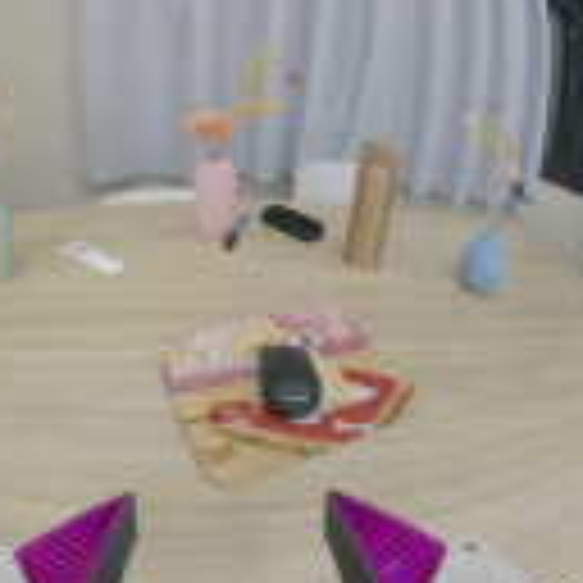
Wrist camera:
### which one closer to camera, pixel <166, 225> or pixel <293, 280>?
pixel <293, 280>

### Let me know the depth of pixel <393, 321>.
55.9cm

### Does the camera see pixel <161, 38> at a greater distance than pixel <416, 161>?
no

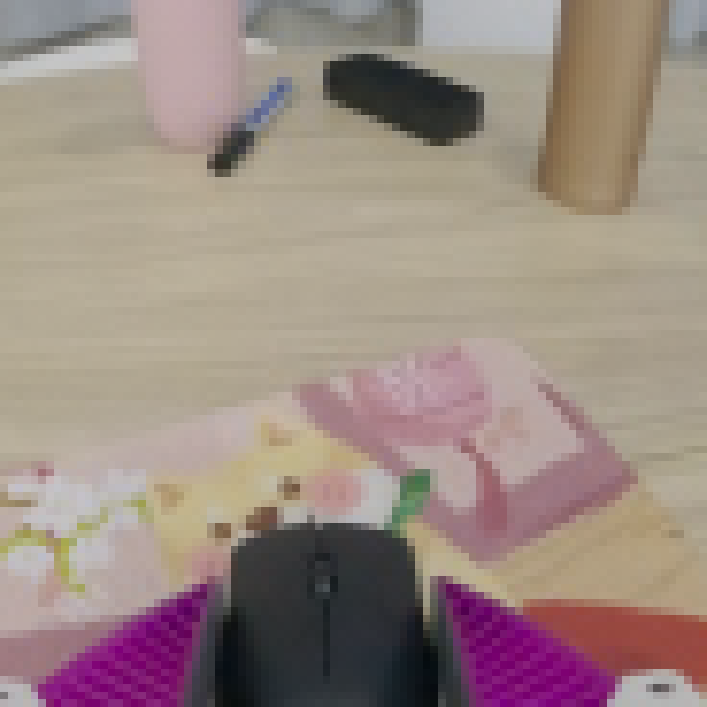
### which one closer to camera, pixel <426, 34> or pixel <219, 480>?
pixel <219, 480>

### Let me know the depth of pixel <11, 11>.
81.0cm

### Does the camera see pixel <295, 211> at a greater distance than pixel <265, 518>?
yes

